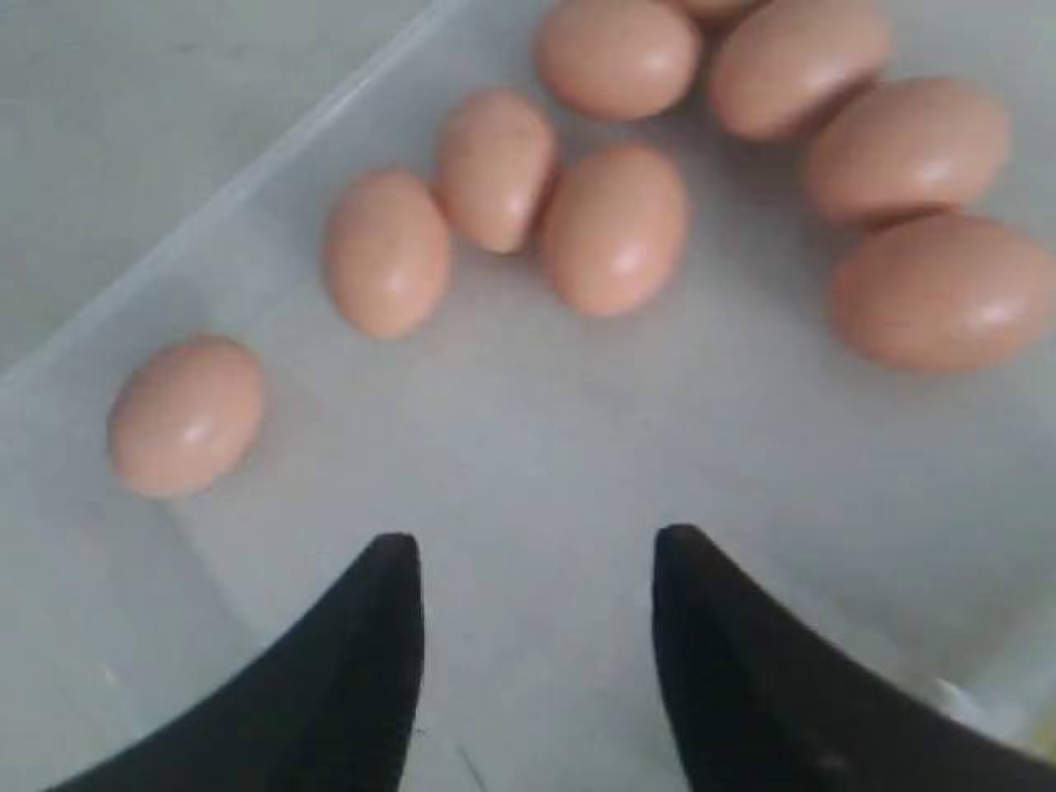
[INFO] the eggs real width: 4.6 centimeters
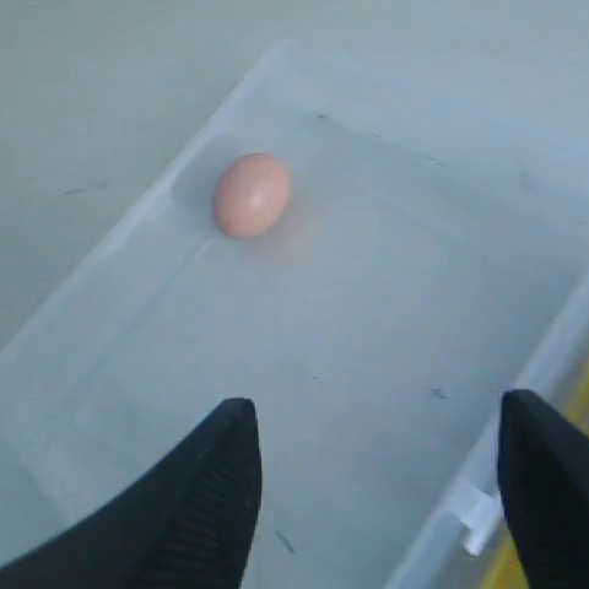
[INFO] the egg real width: 4.4 centimeters
